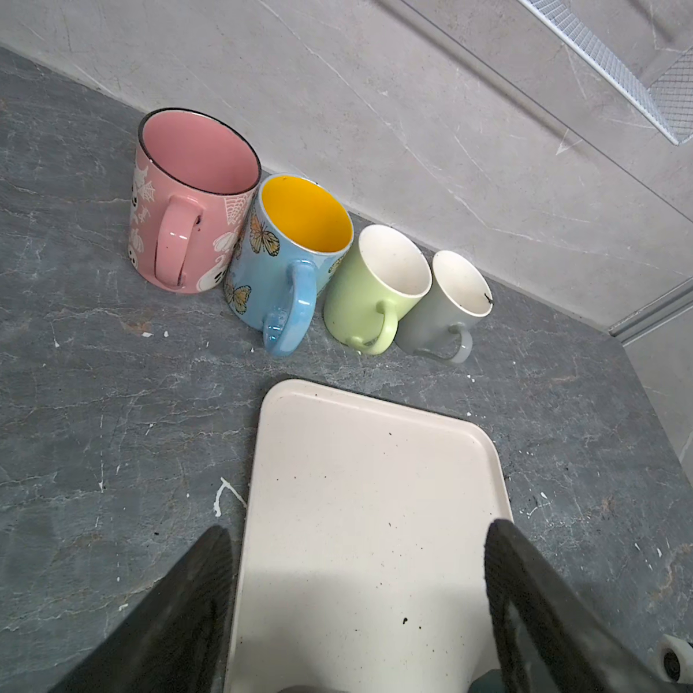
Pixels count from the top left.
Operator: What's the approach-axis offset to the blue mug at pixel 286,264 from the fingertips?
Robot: 22.9 cm
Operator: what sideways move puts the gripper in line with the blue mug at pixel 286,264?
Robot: left 5.4 cm
